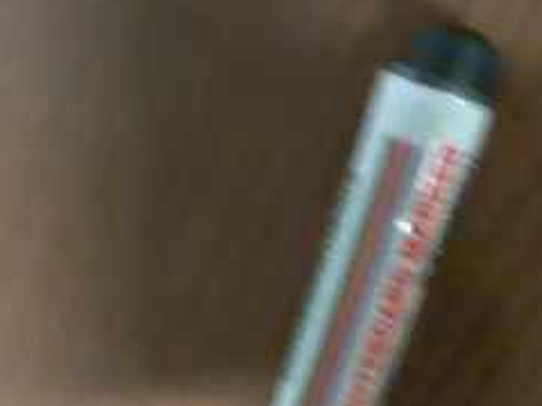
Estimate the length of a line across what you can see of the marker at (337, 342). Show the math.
True size ≈ 1.6 cm
Opposite edges: (297, 329), (396, 362)
Size in the image = √((396 - 297)² + (362 - 329)²) = 104 px
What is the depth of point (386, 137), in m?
0.101
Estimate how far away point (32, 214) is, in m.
0.137
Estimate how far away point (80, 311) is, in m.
0.136
